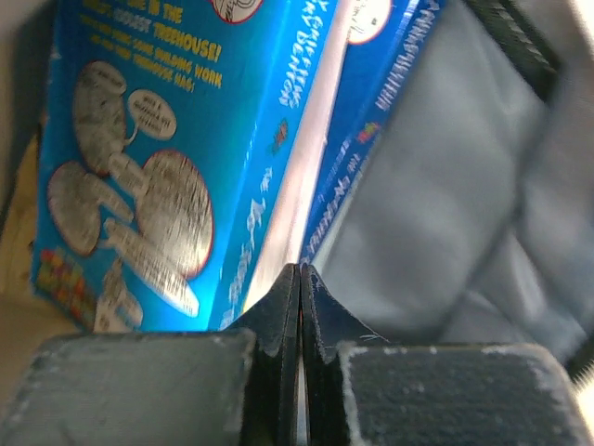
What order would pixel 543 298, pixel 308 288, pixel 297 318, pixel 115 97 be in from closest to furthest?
pixel 297 318 → pixel 308 288 → pixel 543 298 → pixel 115 97

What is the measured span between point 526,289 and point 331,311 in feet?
0.291

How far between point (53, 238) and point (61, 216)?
1.6cm

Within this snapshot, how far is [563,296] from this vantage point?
12.9 centimetres

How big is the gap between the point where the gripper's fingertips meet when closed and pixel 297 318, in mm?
59

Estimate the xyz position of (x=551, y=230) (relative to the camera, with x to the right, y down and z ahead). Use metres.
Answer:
(0.089, 0.001, 0.130)

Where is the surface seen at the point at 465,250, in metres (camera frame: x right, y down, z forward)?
(0.068, 0.009, 0.154)

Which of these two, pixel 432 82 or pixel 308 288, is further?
pixel 432 82

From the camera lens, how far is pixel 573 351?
0.128 metres

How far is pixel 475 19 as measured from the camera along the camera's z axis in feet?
0.487

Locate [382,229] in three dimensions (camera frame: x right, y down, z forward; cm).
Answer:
(3.8, 0.0, 17.7)

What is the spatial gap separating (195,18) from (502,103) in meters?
0.125

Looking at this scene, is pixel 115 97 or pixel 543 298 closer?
pixel 543 298

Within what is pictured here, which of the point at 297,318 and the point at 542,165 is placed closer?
the point at 297,318

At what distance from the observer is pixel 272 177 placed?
140mm

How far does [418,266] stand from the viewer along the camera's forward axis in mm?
168

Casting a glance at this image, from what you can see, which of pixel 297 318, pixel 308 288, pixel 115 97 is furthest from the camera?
pixel 115 97

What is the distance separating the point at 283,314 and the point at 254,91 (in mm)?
77

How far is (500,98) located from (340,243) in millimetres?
96

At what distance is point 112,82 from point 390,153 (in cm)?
12.8

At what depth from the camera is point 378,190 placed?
0.573 ft

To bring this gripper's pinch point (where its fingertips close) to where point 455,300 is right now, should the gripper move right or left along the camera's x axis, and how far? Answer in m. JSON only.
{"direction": "right", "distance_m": 0.066}

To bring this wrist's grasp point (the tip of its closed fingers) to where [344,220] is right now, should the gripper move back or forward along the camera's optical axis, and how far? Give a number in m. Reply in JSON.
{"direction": "forward", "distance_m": 0.034}

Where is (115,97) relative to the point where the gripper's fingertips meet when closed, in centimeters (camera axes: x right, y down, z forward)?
(-8.2, -7.6, 1.0)

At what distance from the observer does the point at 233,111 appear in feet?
0.428

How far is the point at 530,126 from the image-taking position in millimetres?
140

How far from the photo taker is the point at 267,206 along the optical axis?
0.145 meters
